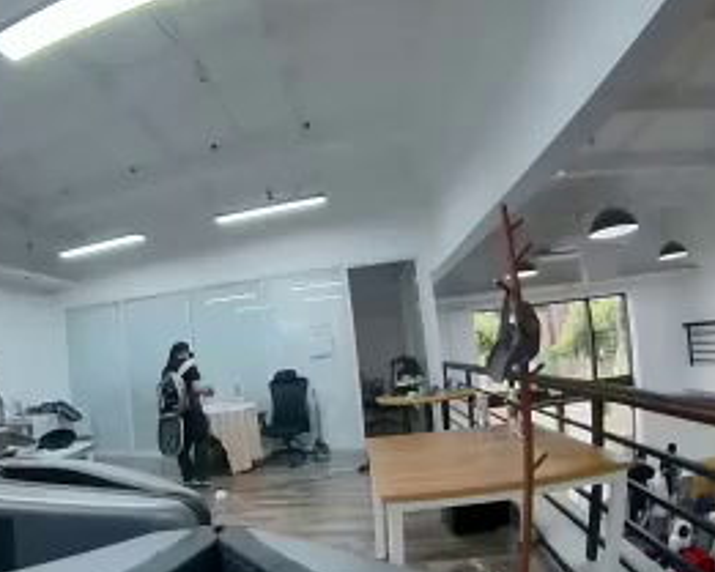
how much farther the spot at pixel (80, 387) is than the spot at pixel (502, 354) (meters):
3.54
range to the spot at pixel (278, 94) (meters):
3.72
the spot at pixel (124, 239) camera range (meters):
4.16
straight-line distance the spot at pixel (80, 387) to the spot at pixel (278, 94) (meters):
4.70
depth at the spot at pixel (250, 127) (meters):
4.16
the spot at pixel (97, 203) depth estimate (meters):
4.46
camera-to-spot at pixel (152, 455) distance (meters):
4.72
